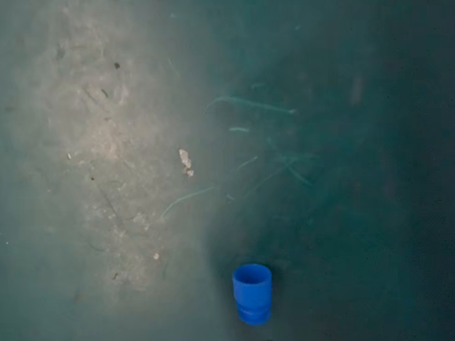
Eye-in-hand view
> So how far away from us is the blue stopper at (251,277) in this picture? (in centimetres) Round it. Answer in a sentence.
The estimated depth of the blue stopper at (251,277) from the camera is 13 centimetres.
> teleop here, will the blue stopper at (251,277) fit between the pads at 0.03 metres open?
Yes.
